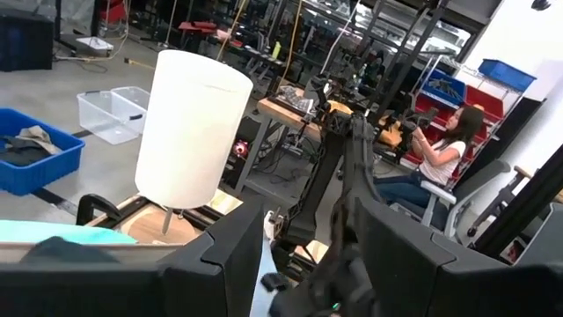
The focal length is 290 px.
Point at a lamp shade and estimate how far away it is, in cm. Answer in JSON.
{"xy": [200, 92], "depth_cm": 43.6}
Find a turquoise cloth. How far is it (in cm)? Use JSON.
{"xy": [18, 232], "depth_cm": 47.6}
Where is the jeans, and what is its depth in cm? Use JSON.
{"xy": [398, 192], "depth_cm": 240.1}
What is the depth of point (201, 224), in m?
0.723
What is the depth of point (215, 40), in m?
3.941
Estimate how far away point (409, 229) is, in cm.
7.5
